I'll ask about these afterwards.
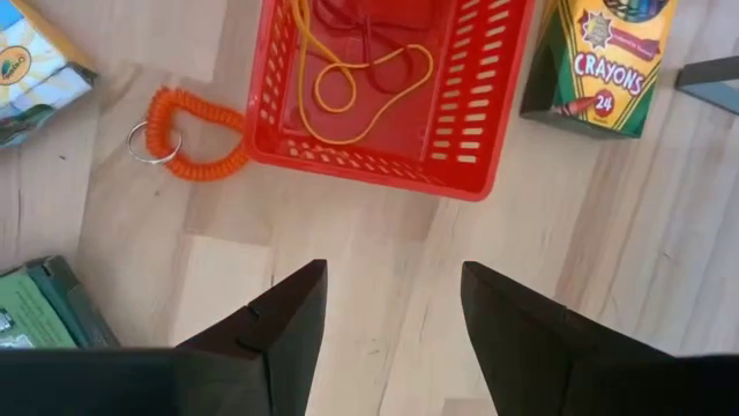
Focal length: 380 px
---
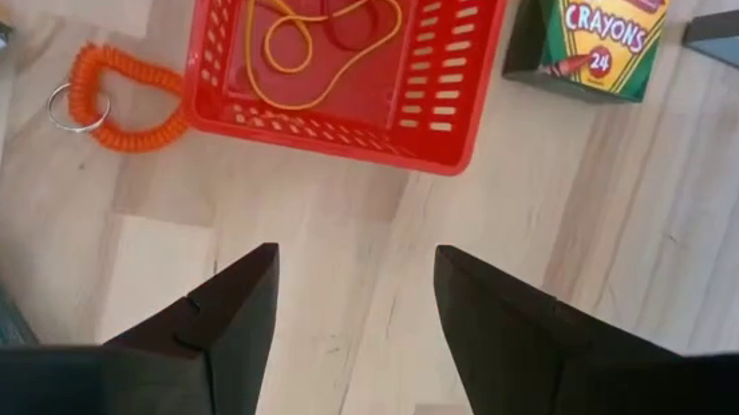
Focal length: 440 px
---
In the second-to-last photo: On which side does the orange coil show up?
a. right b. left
b
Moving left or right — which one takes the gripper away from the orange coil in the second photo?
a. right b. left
a
